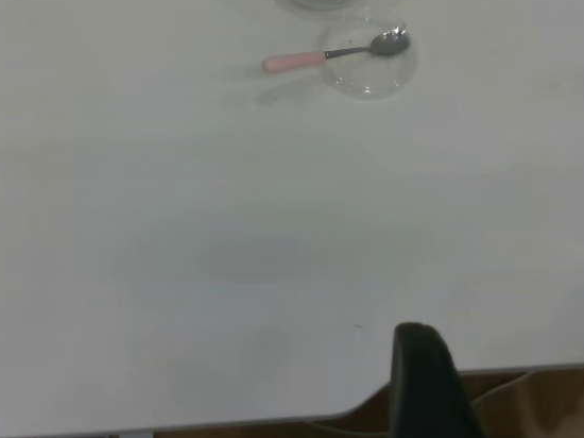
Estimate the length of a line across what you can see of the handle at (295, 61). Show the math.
Actual size ≈ 5.7 cm
Edge pixels: (262, 66), (325, 57)
Size in pixels = √((325 - 262)² + (66 - 57)²) = 64 px
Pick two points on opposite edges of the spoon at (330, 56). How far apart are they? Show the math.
Actual size ≈ 13.2 cm
Edge pixels: (267, 72), (407, 38)
Size in pixels = √((407 - 267)² + (72 - 38)²) = 144 px
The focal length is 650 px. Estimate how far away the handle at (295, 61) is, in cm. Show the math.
Depth = focal length × actual size / size in pixels = 650 × 5.7 / 64 = 57.9 cm
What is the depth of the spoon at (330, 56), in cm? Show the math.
Depth = focal length × actual size / size in pixels = 650 × 13.2 / 144 = 59.6 cm
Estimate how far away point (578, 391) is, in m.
1.260
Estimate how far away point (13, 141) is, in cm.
53.7
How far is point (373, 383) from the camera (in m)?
0.465
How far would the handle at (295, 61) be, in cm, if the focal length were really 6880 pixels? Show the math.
Depth = focal length × actual size / size in pixels = 6880 × 5.7 / 64 = 612.8 cm
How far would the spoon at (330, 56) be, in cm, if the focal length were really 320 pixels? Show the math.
Depth = focal length × actual size / size in pixels = 320 × 13.2 / 144 = 29.3 cm
